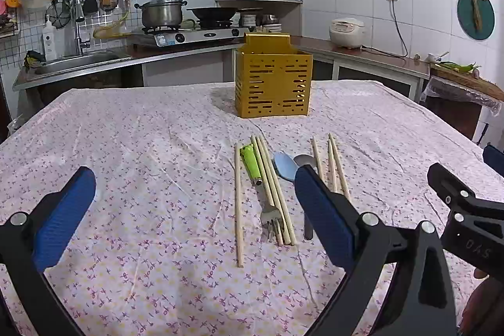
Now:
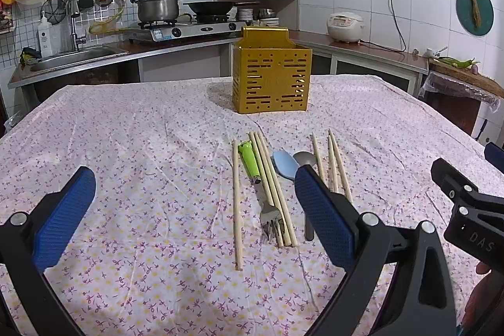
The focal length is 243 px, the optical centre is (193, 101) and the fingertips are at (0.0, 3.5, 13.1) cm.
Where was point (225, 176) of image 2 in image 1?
[227, 178]
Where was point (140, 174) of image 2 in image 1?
[144, 175]
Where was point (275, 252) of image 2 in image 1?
[275, 250]
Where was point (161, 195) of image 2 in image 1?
[164, 195]
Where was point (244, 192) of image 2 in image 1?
[246, 193]
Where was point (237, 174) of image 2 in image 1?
[238, 176]
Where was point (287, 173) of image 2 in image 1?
[288, 175]
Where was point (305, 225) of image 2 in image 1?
[304, 225]
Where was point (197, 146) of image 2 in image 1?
[200, 148]
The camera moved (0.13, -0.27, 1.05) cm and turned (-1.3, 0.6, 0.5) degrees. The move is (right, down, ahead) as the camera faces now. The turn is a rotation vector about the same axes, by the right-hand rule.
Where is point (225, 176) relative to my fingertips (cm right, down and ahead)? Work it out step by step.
Match in image 1: (227, 178)
Lens distortion: small
With the camera's turn undone = (227, 178) rotated by (1.3, -0.6, -0.5) degrees = (225, 172)
Parallax in y = 172 - 176 = -4 px, too small to triangulate
Estimated depth ~ 30.0 cm
Right of the camera ~ 4.1 cm
Down from the camera ~ 9.7 cm
Offset = (right, down, depth) - fingertips = (4.1, 9.7, 30.0) - (0.0, 3.5, 13.1) = (4.1, 6.2, 16.9) cm
Would the fingertips close on that exact spot? no
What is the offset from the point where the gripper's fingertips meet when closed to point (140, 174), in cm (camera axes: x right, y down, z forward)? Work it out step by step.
Match in image 1: (144, 175)
Lens distortion: small
With the camera's turn undone = (144, 175) rotated by (1.3, -0.6, -0.5) degrees = (142, 170)
Parallax in y = 170 - 174 = -4 px, too small to triangulate
Estimated depth ~ 30.5 cm
Right of the camera ~ -6.9 cm
Down from the camera ~ 9.7 cm
Offset = (right, down, depth) - fingertips = (-6.9, 9.7, 30.5) - (0.0, 3.5, 13.1) = (-6.9, 6.2, 17.4) cm
Would the fingertips close on that exact spot? no
